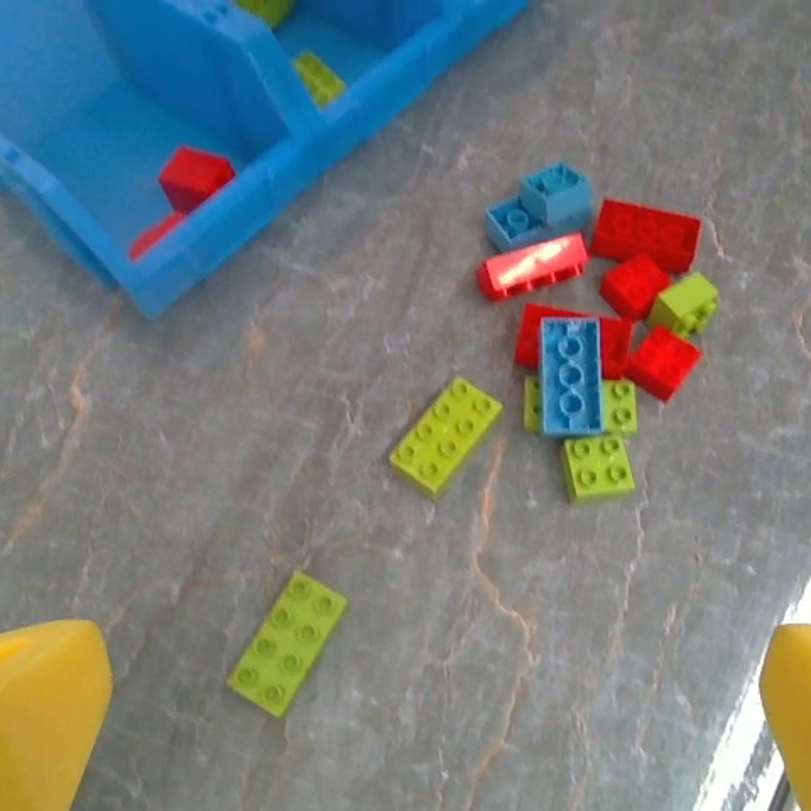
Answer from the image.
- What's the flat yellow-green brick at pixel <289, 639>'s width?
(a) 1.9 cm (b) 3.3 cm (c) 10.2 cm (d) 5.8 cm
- b
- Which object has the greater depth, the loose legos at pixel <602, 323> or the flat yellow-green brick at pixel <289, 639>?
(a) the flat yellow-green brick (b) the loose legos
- b
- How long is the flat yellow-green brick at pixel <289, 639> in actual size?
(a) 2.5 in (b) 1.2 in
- a
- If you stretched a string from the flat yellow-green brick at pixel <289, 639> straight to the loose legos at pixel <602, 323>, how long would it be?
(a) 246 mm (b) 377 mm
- a
